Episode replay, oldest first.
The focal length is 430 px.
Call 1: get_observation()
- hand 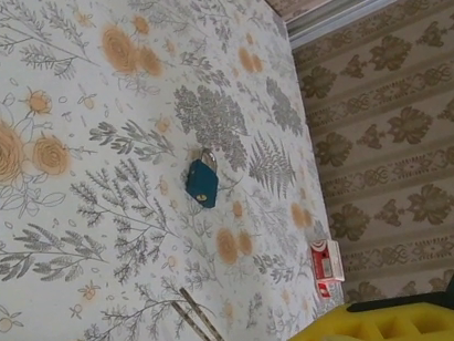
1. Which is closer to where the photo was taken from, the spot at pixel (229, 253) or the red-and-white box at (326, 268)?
Going with the spot at pixel (229, 253).
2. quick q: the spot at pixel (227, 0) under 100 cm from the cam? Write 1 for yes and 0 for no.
1
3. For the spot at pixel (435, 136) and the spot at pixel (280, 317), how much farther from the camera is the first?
Approximately 23.4 cm.
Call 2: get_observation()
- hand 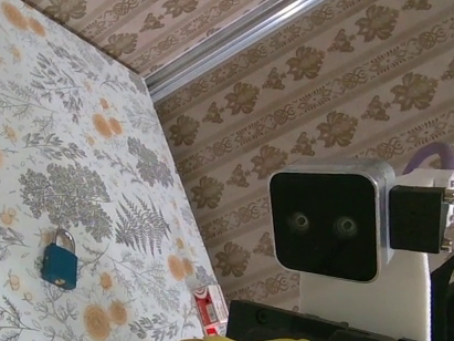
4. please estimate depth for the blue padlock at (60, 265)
Roughly 40.7 cm from the viewpoint.
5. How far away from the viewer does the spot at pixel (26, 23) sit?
57.7 cm from the camera.
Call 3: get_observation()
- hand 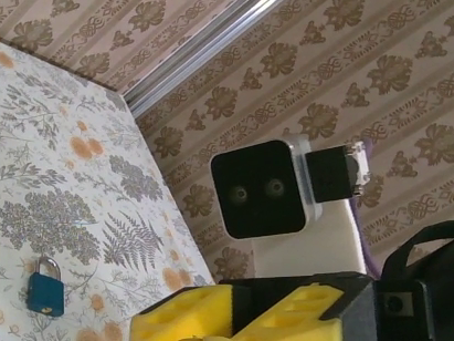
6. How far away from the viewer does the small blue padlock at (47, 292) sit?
40.4 cm from the camera.
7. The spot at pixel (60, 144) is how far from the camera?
Roughly 59.2 cm.
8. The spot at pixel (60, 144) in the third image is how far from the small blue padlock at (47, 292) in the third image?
The distance is about 25.1 cm.
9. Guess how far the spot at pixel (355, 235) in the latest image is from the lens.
I'd say 18.2 cm.
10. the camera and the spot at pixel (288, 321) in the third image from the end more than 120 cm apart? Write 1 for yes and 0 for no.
0
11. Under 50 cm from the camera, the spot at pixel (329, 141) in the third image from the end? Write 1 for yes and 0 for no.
0
